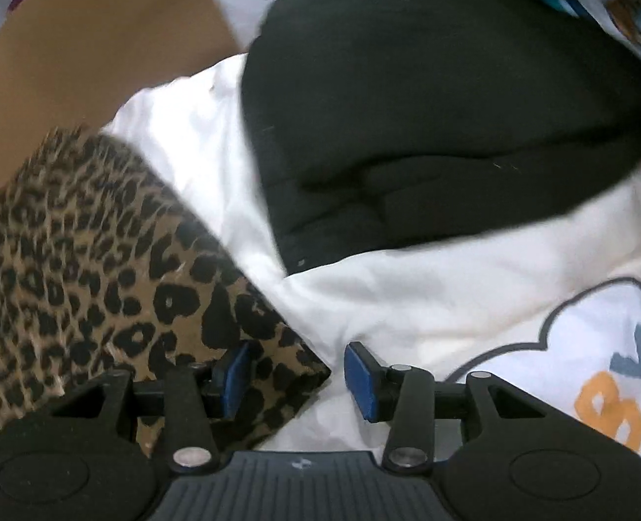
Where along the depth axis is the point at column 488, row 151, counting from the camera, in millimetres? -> 158 mm
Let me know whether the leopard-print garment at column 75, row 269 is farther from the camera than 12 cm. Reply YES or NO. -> YES
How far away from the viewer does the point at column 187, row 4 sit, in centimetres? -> 31.5 cm
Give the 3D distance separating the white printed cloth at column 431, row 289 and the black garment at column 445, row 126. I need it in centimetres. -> 7.8 cm
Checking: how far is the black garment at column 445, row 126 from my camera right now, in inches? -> 6.4 in
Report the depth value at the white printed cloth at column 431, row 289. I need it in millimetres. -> 152 mm
